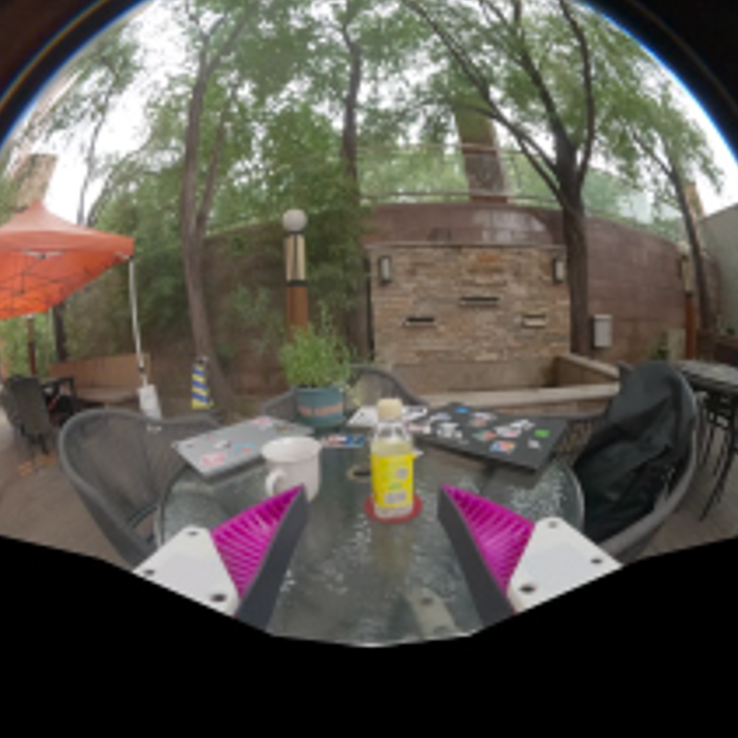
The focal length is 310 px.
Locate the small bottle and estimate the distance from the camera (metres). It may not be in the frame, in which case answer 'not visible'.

(393, 466), 0.38 m

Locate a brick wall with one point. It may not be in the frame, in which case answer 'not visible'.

(466, 306)

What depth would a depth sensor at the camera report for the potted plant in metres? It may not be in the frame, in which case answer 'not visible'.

0.78 m

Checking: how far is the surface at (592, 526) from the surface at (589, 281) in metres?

3.58 m

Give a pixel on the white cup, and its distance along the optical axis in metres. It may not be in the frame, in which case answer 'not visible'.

(292, 463), 0.43 m

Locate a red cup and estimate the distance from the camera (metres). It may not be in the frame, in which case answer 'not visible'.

not visible

